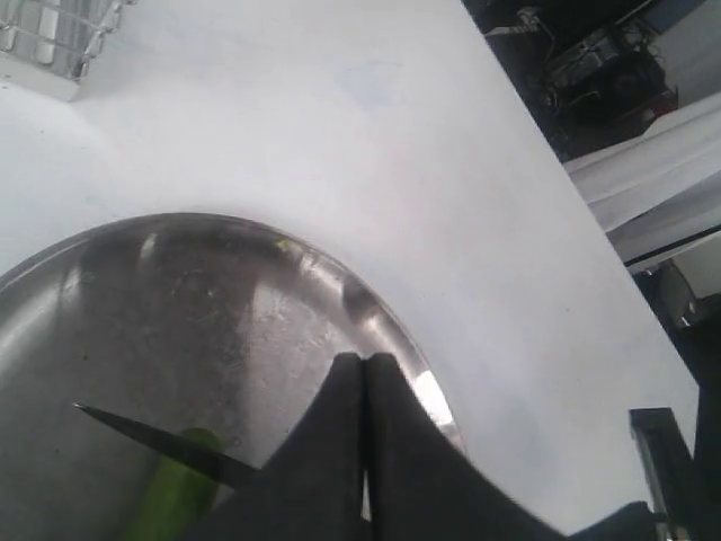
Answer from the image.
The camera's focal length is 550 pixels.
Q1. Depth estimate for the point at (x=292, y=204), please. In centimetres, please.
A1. 33.3 cm

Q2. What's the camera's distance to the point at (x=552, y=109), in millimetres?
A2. 3482 mm

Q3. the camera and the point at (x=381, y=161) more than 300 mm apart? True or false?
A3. true

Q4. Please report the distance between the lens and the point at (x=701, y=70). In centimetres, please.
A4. 323.1 cm

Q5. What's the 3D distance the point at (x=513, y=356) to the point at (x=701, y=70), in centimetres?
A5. 354.2 cm

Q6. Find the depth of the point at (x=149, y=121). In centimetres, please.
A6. 28.8 cm

